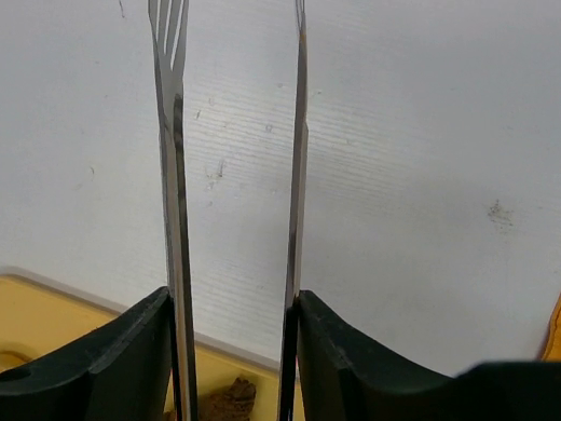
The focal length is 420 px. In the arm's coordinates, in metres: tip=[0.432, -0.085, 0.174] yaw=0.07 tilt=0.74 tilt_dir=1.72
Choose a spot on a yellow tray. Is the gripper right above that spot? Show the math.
Yellow tray: at (11, 314)
Going straight down, the gripper lands at: (260, 240)
Error right in the image ≈ -0.202 m
Error up in the image ≈ -0.065 m
Image right, in the arm's axes = (cos(yaw), sin(yaw)) = (cos(0.07), sin(0.07)) = (0.998, 0.070)
Image up, in the arm's axes = (-sin(yaw), cos(yaw)) = (-0.070, 0.998)
Move = error right * image right + error up * image up = -0.202 * (0.998, 0.070) + (-0.065) * (-0.070, 0.998) = (-0.197, -0.079) m
New position = tip + move = (0.432, -0.085) + (-0.197, -0.079) = (0.235, -0.164) m
Length of the move = sqrt((-0.197)^2 + (-0.079)^2) = 0.212 m
Lined up (within 0.02 m)? 0.212 >= 0.02, so no
